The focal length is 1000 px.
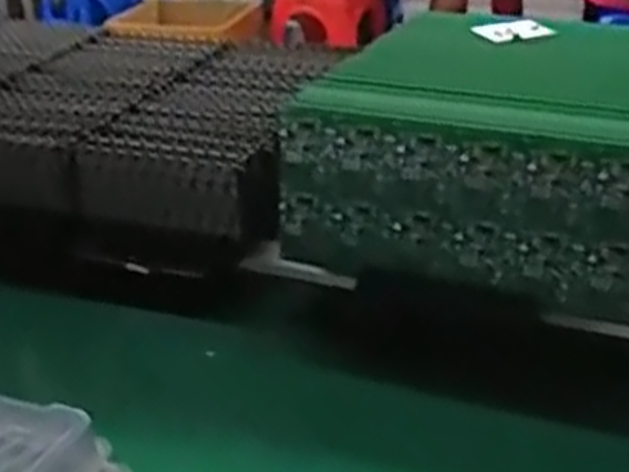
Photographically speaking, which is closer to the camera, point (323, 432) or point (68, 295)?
point (323, 432)

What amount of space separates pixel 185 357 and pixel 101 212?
0.538 feet

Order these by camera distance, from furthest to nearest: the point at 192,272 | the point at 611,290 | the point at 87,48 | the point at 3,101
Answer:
the point at 87,48 > the point at 3,101 > the point at 192,272 > the point at 611,290

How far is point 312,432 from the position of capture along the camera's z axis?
76.5 centimetres

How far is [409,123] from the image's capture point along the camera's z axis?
0.760 metres

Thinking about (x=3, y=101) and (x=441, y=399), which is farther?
(x=3, y=101)

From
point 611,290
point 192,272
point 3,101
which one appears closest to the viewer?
point 611,290

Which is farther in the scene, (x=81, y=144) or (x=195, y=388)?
(x=81, y=144)

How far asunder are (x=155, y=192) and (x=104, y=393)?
0.178 meters

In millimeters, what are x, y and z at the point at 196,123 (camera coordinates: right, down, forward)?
(-110, -105, 935)

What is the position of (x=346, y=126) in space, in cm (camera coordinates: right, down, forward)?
(2.5, -8.4, 77.4)

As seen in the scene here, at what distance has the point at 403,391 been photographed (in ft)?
2.543

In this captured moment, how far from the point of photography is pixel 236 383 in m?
0.782

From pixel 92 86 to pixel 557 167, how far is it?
1.733 feet

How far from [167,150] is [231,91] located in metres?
0.175

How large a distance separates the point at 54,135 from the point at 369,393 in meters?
0.378

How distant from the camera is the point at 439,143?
752 mm

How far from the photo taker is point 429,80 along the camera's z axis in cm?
84.6

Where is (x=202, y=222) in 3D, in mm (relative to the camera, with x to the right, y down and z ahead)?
(-96, -11, 864)

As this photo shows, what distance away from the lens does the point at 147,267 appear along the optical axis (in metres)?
0.857

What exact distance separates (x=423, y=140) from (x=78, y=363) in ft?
1.095

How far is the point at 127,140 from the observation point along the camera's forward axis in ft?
2.912

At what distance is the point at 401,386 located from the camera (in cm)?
77.6
